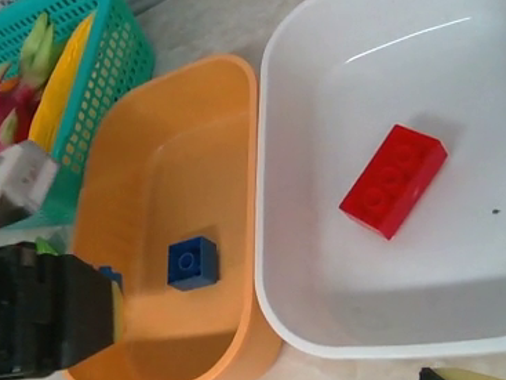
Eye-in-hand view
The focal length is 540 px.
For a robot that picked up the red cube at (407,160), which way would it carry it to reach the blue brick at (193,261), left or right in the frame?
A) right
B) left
B) left
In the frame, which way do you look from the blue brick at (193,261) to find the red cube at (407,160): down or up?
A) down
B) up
B) up
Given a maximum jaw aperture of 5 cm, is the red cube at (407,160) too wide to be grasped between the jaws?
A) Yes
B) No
B) No
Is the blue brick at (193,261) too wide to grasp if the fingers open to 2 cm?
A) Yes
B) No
A) Yes
